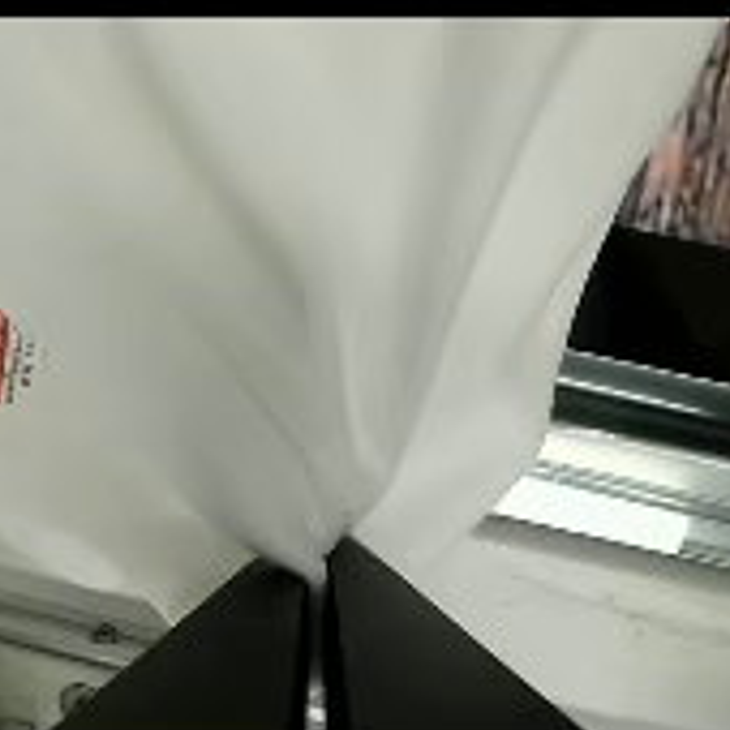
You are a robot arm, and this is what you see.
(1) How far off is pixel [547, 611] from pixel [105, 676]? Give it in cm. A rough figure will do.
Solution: 16 centimeters
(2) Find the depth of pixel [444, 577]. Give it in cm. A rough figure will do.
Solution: 34 centimeters
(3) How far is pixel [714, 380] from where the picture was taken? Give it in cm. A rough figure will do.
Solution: 31 centimeters
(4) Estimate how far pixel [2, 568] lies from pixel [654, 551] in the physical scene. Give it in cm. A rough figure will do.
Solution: 24 centimeters
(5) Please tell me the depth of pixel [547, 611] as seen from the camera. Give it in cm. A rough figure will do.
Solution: 34 centimeters
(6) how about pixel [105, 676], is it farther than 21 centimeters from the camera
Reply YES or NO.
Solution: YES
